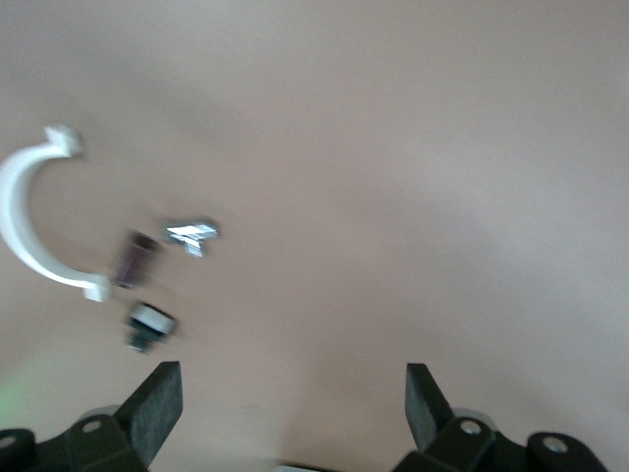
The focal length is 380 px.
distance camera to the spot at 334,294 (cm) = 46.8
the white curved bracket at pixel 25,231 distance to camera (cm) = 44.1
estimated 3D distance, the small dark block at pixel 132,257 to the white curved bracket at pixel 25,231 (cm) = 13.6
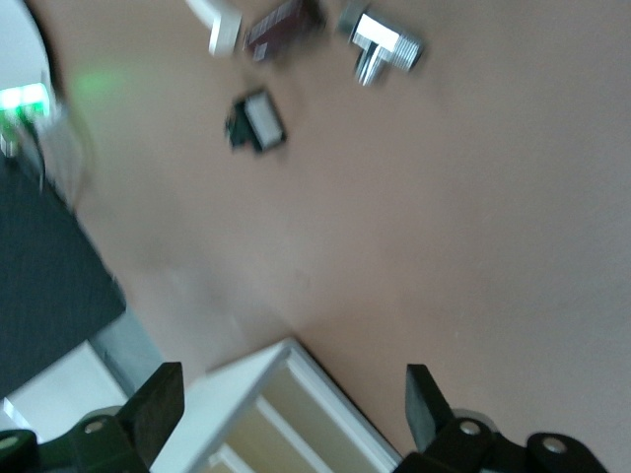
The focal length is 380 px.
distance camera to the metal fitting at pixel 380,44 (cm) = 24.9
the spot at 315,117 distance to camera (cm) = 32.4
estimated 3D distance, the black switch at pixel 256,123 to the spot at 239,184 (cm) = 10.5
